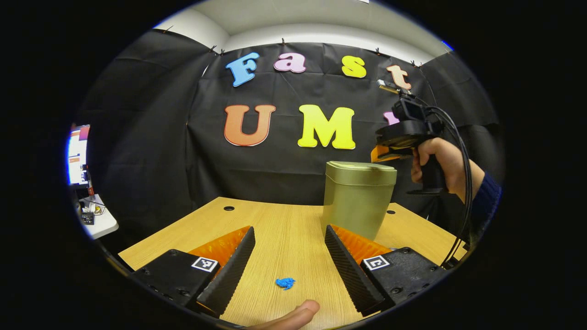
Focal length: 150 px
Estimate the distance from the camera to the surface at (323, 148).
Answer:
The surface at (323, 148) lies at roughly 0.776 metres from the camera.
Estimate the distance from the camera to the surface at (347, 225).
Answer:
The surface at (347, 225) lies at roughly 0.333 metres from the camera.
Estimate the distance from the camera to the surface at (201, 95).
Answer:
The surface at (201, 95) lies at roughly 0.693 metres from the camera.
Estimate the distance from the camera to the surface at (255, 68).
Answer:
The surface at (255, 68) lies at roughly 0.743 metres from the camera.
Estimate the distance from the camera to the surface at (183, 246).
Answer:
The surface at (183, 246) lies at roughly 0.261 metres from the camera.
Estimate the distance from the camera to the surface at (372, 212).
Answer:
The surface at (372, 212) lies at roughly 0.323 metres from the camera.
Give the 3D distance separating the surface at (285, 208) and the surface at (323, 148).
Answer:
The distance from the surface at (285, 208) to the surface at (323, 148) is 0.409 metres.
